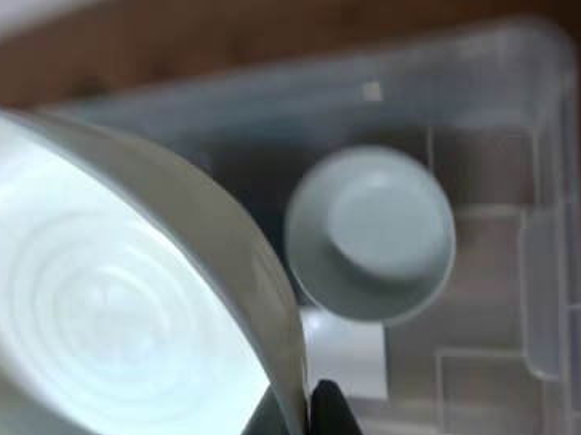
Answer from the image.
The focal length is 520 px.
Does point <229, 397> lie beyond 5.5 cm of the camera? Write 1 for yes and 0 for no.
1
How far does the camera sit from point <98, 59>, in cm? Round it.
Around 56 cm
Can you tell how far point <543, 67> is from the camera, in cm? Round it.
Around 25 cm
Point <524, 221>: more than 30 cm from the lens or not? Write 1 for yes and 0 for no.
1
